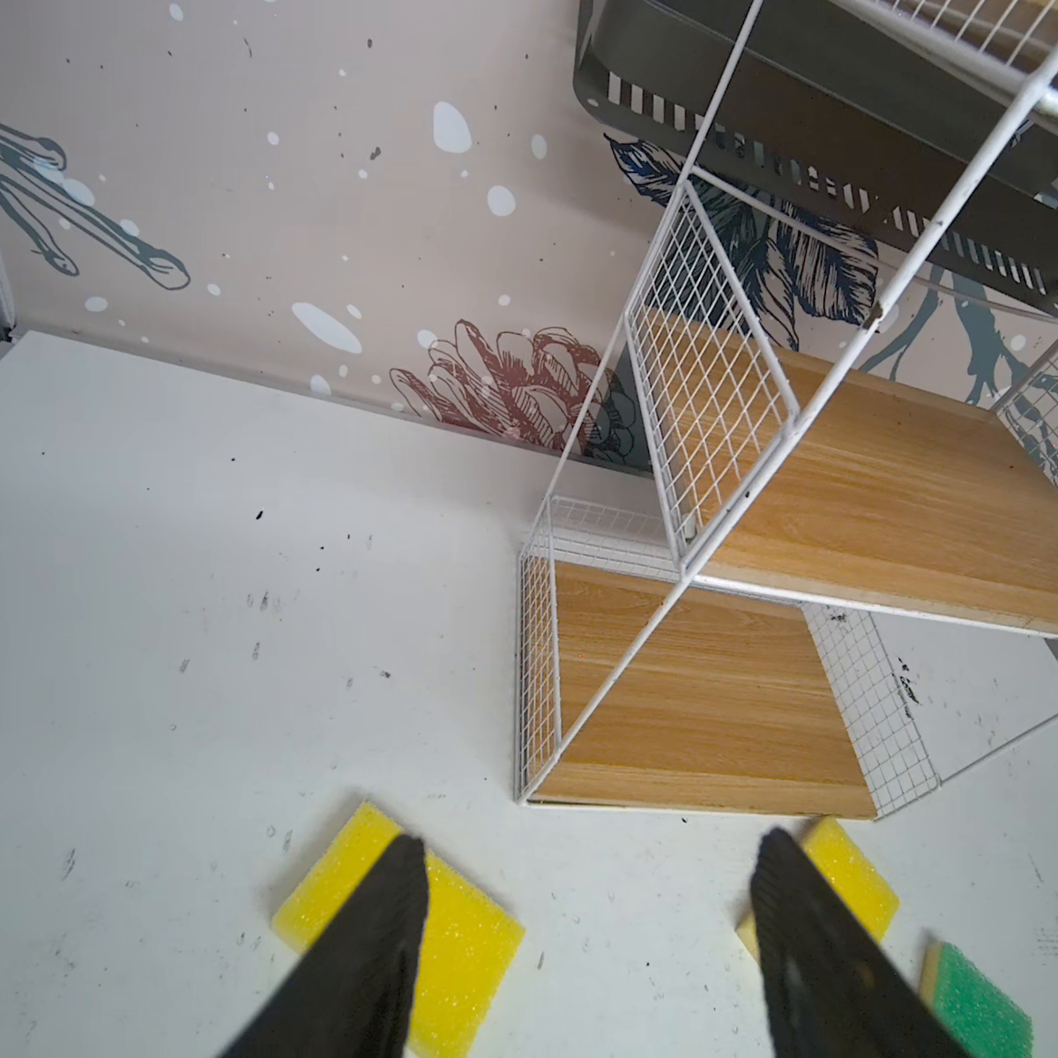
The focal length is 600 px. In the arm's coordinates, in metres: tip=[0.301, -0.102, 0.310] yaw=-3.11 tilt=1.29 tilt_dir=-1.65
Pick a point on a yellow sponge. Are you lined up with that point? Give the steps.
Yellow sponge: at (470, 942)
Going straight down, the gripper lands: below the picture
Error right in the picture ≈ 0.041 m
Error up in the picture ≈ 0.050 m
Picture right, in the arm's axes = (cos(yaw), sin(yaw)) = (cos(-3.11), sin(-3.11)) = (-1.000, -0.032)
Picture up, in the arm's axes = (-sin(yaw), cos(yaw)) = (0.032, -1.000)
Move = error right × picture right + error up × picture up = 0.041 × (-1.000, -0.032) + 0.050 × (0.032, -1.000) = (-0.039, -0.051) m
Target = tip + move = (0.301, -0.102) + (-0.039, -0.051) = (0.262, -0.153) m
Length of the move = √((-0.039)² + (-0.051)²) = 0.064 m
Lined up (within 0.02 m)? 0.064 ≥ 0.02, so no
